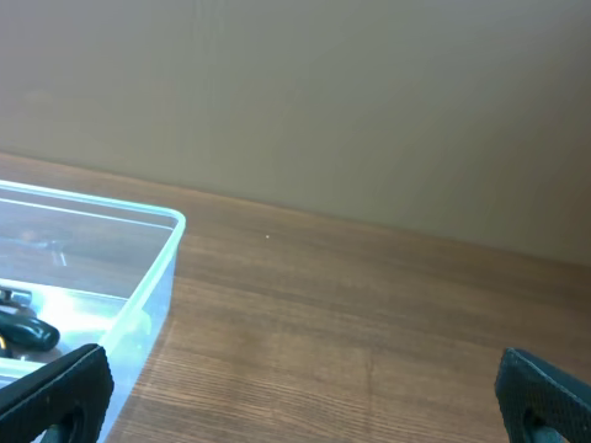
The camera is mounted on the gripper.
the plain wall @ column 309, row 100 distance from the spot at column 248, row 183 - 16.0 cm.
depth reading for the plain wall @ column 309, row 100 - 56.4 cm.
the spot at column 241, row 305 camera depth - 39.9 cm.
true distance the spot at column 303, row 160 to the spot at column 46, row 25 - 40.5 cm.
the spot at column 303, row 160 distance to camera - 60.2 cm.
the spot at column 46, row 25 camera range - 55.9 cm.
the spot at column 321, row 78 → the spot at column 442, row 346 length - 37.4 cm.
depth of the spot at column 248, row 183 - 62.7 cm.
